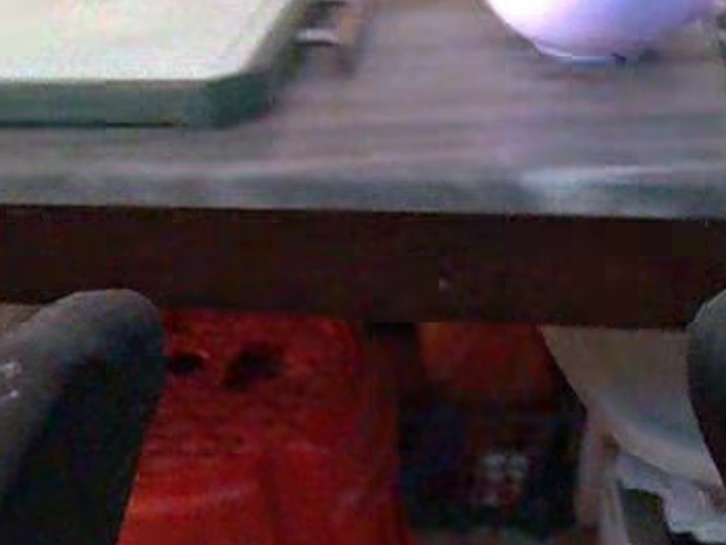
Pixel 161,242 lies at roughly 36 centimetres from the camera.
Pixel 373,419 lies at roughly 60 centimetres from the camera.
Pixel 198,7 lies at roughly 47 centimetres from the camera.
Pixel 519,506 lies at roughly 96 centimetres from the camera.
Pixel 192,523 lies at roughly 50 centimetres from the camera.
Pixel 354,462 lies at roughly 55 centimetres from the camera.
